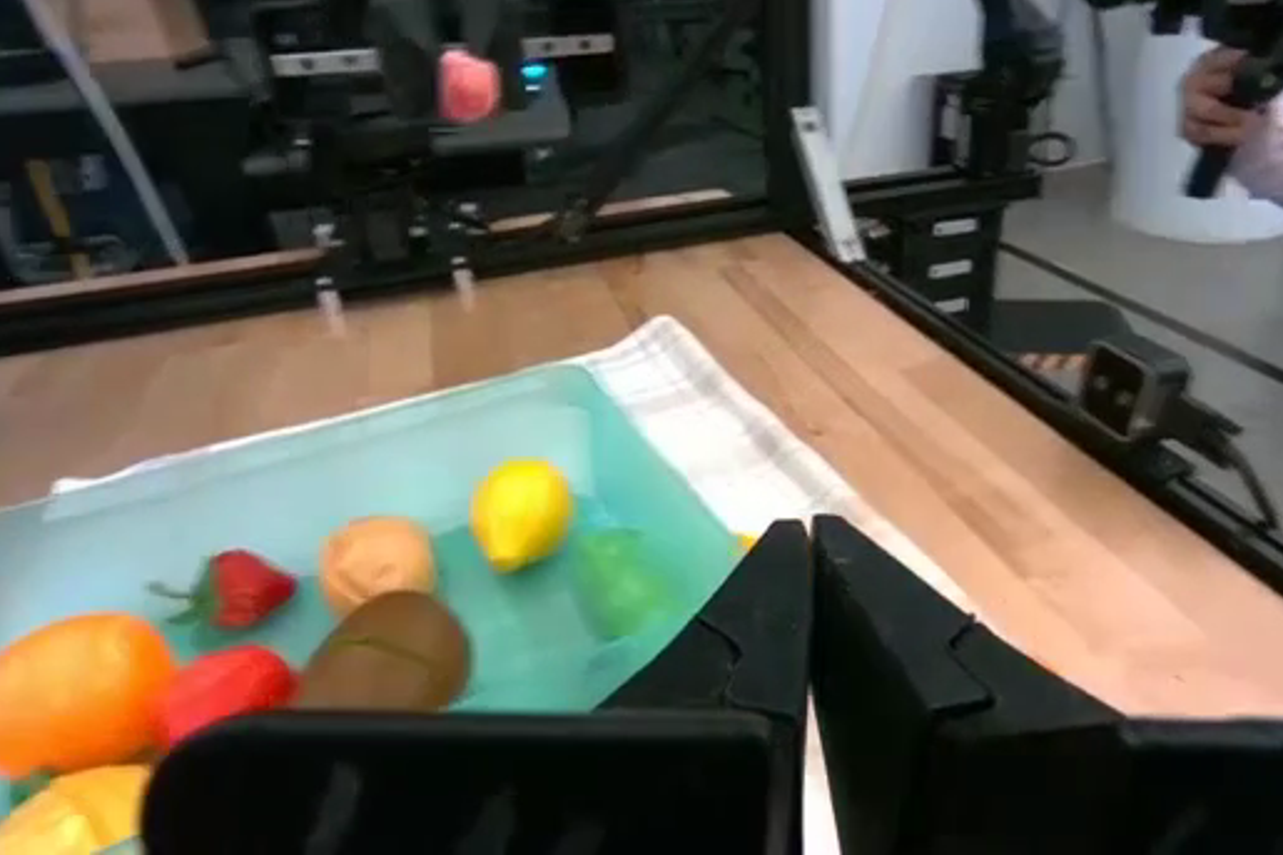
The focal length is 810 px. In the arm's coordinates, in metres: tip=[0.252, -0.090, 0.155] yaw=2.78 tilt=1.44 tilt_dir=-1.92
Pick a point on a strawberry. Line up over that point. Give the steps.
Strawberry: at (242, 589)
Going straight down, the gripper lands: below the image
Offset right in the image ≈ -0.216 m
Offset up in the image ≈ 0.164 m
Image right, in the arm's axes = (cos(yaw), sin(yaw)) = (cos(2.78), sin(2.78)) = (-0.935, 0.354)
Image up, in the arm's axes = (-sin(yaw), cos(yaw)) = (-0.354, -0.935)
Move = offset right × image right + offset up × image up = -0.216 × (-0.935, 0.354) + 0.164 × (-0.354, -0.935) = (0.144, -0.230) m
Target = tip + move = (0.252, -0.090) + (0.144, -0.230) = (0.396, -0.320) m
Length of the move = √(0.144² + (-0.230)²) = 0.271 m
Lined up before moving (within 0.02 m)? 0.271 ≥ 0.02, so no
